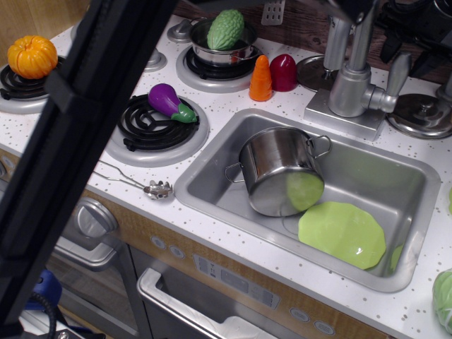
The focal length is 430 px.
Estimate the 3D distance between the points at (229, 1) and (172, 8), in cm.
2.2
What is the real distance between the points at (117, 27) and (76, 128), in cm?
3.9
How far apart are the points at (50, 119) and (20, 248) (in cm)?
5.3
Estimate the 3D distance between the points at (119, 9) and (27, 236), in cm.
9.4
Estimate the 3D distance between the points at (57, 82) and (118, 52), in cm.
2.9
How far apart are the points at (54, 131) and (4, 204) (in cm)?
4.1
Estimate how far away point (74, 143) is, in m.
0.16
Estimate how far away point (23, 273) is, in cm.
17.8
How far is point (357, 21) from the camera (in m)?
0.16
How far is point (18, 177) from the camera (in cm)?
16.9
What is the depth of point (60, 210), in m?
0.17
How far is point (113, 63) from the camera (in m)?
0.15
